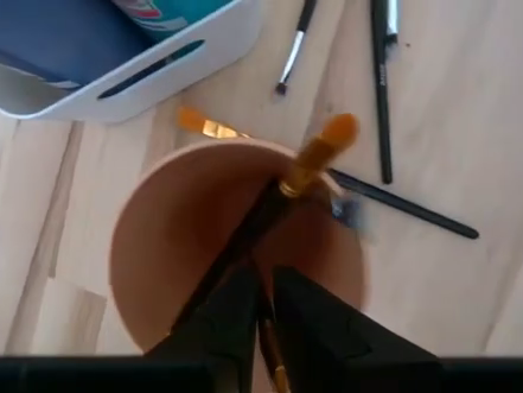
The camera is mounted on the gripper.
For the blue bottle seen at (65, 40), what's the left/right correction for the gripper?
Left: 7.0 cm

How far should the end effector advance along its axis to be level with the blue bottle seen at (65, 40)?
5.4 cm

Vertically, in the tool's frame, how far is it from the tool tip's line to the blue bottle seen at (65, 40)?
Up: 6.8 cm

